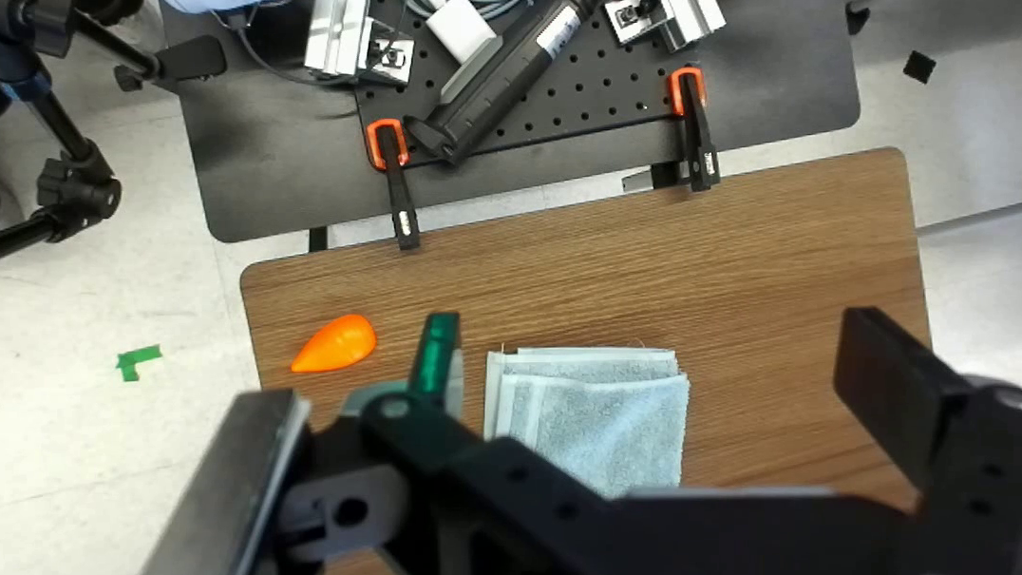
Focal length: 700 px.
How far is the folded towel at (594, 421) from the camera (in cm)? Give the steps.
Real size ≈ 18.7 cm
Edges: (483, 421), (685, 421)
Apparent size = 685 - 483 = 202 px
Distance from the camera = focal length × real size / apparent size = 700 × 18.7 / 202 = 64.8 cm
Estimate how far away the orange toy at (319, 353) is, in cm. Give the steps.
Real size ≈ 7.7 cm
Edges: (289, 369), (373, 327)
Apparent size = √((373 - 289)² + (369 - 327)²) = 94 px
Distance from the camera = focal length × real size / apparent size = 700 × 7.7 / 94 = 57.3 cm
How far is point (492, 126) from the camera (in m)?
0.599
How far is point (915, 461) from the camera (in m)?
0.128
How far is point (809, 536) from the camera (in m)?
0.085
